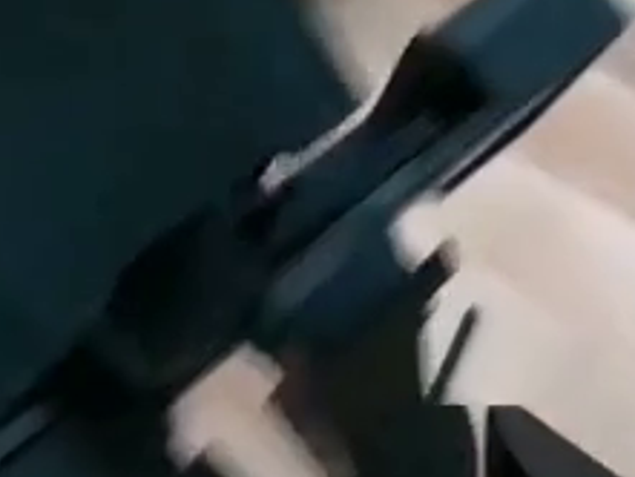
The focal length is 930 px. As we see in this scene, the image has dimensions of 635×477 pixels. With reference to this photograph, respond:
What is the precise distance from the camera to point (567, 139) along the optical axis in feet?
1.161

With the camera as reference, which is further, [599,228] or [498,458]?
[599,228]

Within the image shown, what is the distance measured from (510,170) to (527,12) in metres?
0.222

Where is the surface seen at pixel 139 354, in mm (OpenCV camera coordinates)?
(-23, 16, 126)

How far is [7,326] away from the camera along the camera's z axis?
7.9 cm

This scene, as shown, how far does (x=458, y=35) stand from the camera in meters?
0.142

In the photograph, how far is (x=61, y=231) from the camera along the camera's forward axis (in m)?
0.079

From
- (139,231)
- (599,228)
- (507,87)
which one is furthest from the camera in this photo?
(599,228)

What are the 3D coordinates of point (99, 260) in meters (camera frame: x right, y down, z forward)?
(-0.018, 0.002, 0.080)

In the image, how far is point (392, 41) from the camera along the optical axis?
0.424 meters

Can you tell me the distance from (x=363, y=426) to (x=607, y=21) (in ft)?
0.248

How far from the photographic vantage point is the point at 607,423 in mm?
302

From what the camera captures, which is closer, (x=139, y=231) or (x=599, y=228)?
(x=139, y=231)

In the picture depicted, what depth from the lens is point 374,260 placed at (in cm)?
13.5

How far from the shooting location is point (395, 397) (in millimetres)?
139

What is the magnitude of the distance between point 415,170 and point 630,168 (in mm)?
211

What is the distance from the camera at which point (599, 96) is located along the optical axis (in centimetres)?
35.3

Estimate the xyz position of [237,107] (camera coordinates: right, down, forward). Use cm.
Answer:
(-0.7, -1.2, 8.6)

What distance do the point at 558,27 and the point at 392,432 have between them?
2.71 inches

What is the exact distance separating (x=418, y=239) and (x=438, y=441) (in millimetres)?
285

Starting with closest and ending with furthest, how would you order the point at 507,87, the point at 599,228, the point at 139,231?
the point at 139,231 → the point at 507,87 → the point at 599,228

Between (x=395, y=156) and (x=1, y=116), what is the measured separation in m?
0.081
